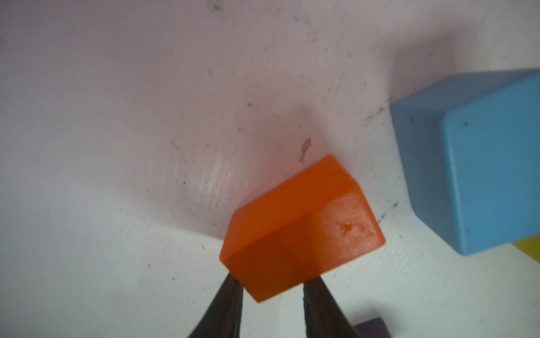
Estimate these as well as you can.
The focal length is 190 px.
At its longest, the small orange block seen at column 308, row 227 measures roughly 6.0 centimetres.
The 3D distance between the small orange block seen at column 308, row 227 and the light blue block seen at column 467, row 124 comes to 5.8 centimetres.
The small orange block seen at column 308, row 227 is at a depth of 7.2 centimetres.
